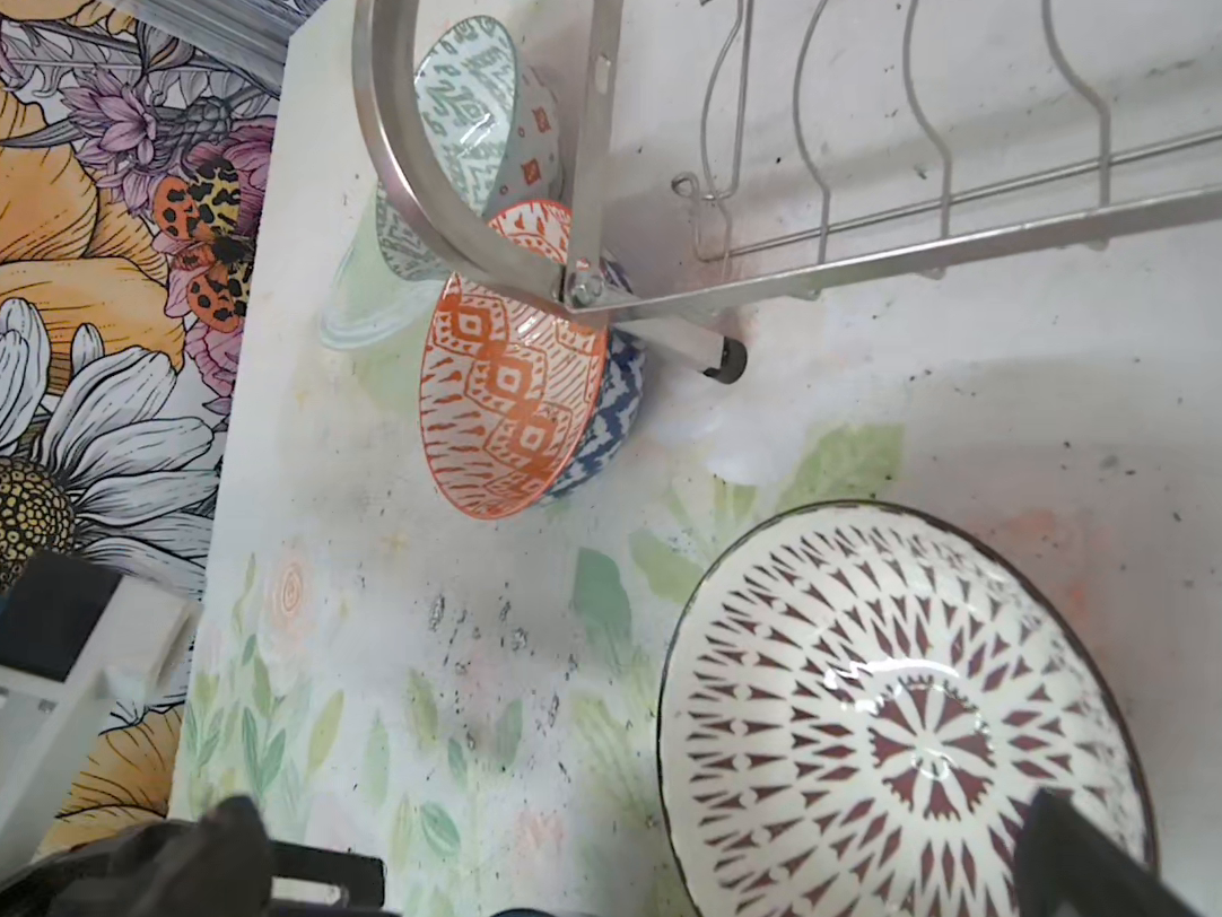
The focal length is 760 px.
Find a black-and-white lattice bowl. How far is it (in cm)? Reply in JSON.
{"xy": [899, 767], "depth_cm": 20.1}
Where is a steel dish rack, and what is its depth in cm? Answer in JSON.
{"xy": [385, 38], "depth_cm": 19.0}
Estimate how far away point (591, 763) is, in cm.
30.1
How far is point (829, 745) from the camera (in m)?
0.207
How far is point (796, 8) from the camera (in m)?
0.290
